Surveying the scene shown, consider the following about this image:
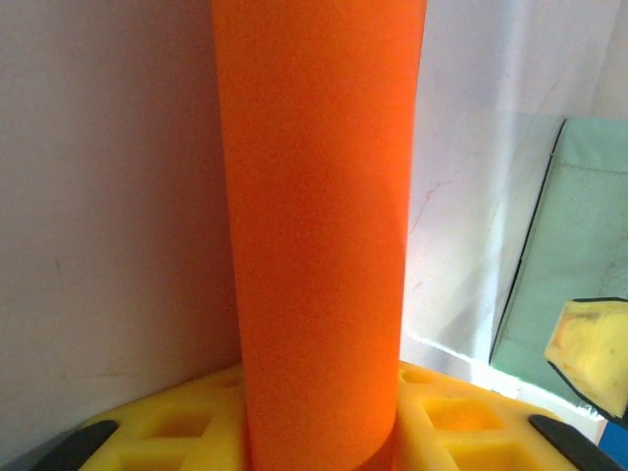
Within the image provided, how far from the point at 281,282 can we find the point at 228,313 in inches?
1.53

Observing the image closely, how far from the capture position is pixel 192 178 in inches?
2.68

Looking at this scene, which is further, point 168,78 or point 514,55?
point 514,55

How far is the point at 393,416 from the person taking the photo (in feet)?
0.214

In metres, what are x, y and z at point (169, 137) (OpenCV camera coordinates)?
(-0.024, -0.016, 0.063)

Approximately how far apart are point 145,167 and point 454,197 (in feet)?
0.468

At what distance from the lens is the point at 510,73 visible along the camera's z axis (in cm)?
18.7

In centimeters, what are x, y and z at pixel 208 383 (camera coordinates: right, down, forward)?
(-2.2, 3.0, 7.8)

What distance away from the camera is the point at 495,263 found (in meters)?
0.268

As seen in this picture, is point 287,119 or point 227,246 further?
point 227,246

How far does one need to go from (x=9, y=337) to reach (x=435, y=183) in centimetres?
13.8

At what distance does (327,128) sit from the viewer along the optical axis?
1.74 inches

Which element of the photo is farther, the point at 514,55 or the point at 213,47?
the point at 514,55

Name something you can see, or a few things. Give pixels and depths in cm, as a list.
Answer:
- paper (319, 225): 4.7 cm

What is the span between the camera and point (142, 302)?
6.7 centimetres

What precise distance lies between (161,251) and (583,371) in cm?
20.1

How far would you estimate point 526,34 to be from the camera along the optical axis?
0.189 m

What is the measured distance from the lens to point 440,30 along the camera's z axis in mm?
122
